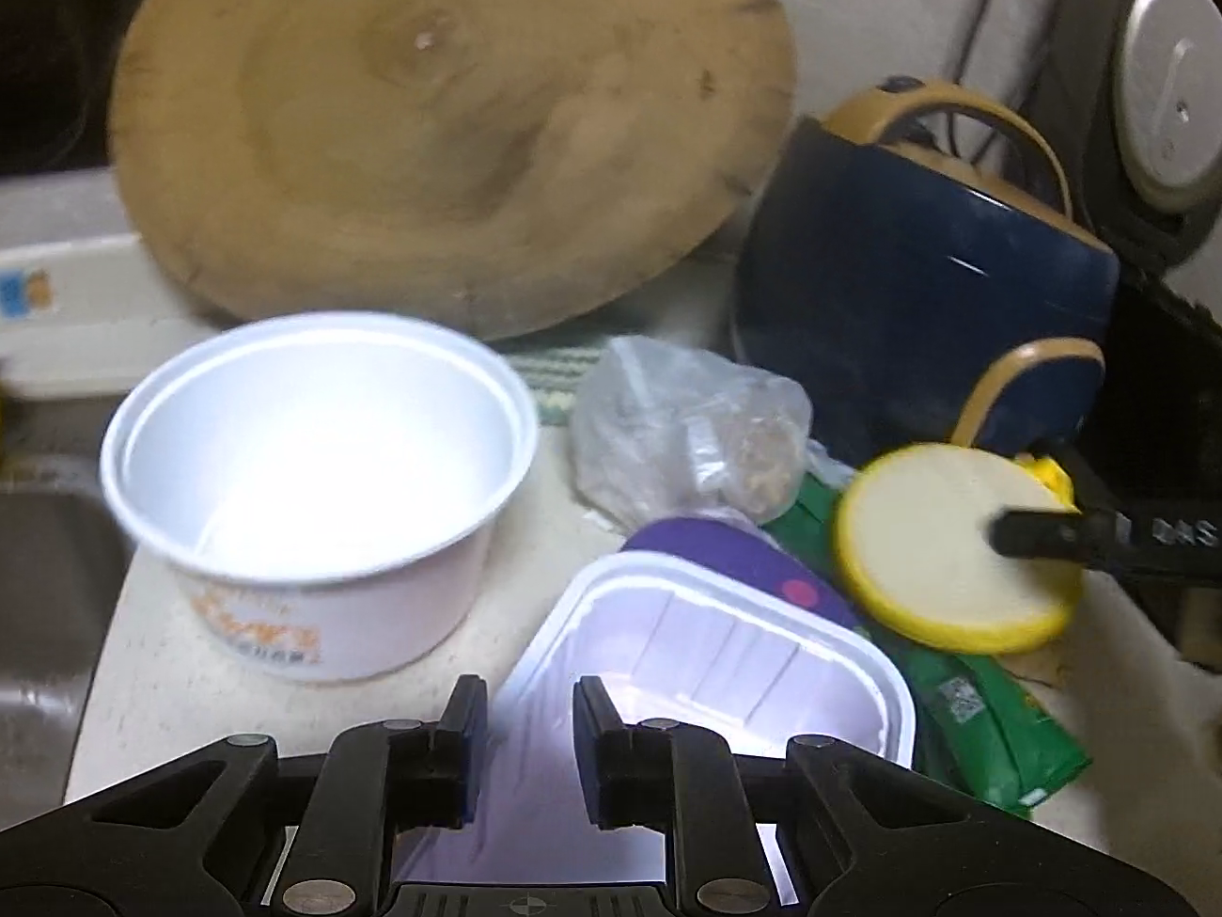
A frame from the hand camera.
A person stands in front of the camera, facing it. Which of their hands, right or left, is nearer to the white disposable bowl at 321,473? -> right
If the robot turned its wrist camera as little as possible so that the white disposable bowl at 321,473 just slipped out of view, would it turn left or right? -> right
